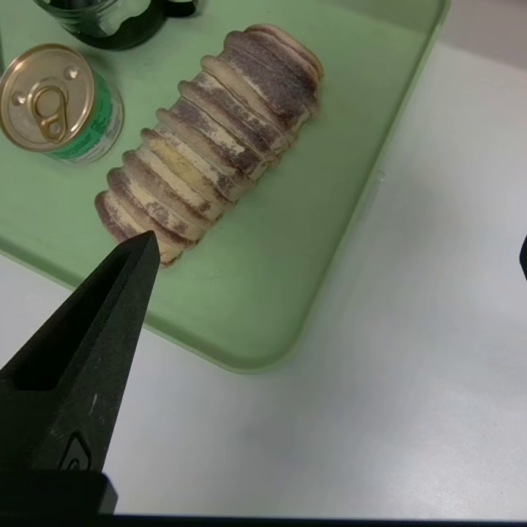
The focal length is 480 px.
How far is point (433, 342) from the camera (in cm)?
26.3
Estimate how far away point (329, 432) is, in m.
0.268
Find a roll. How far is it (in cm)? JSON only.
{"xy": [213, 138], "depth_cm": 25.4}
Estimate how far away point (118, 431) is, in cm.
28.9
